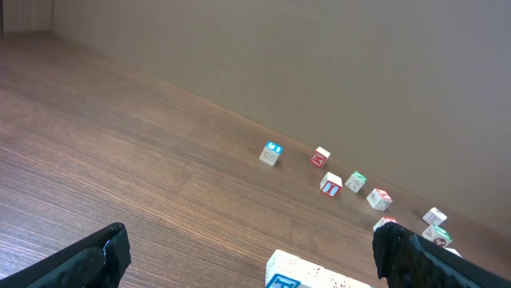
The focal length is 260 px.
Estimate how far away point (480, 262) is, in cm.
51.6
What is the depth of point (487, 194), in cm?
63.9
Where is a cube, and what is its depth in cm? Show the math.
Position in the image: (378, 198)
Edge pixels: (371, 192), (387, 207)
Apparent size = √((387 - 371)² + (207 - 192)²) = 22 px
Real size ≈ 4.2 cm
Depth = focal length · real size / apparent size = 260 · 4.2 / 22 = 49.6 cm
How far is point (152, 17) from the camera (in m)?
0.55
